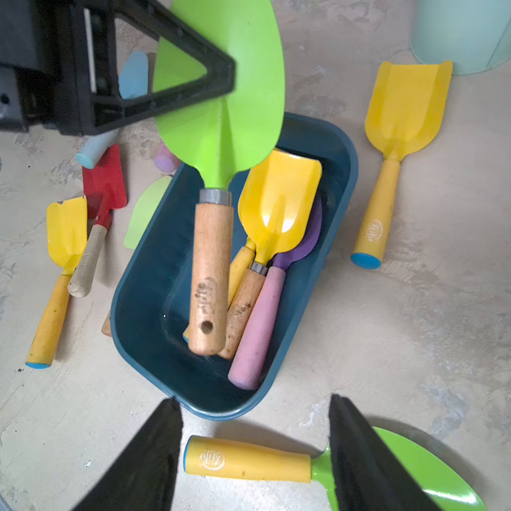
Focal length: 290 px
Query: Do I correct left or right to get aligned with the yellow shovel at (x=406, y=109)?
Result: Right.
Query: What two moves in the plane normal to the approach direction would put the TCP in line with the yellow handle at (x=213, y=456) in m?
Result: Left 0.032m and down 0.153m.
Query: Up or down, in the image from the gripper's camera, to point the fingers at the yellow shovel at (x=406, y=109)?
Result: Up.
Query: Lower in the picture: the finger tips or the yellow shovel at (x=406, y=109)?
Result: The finger tips.
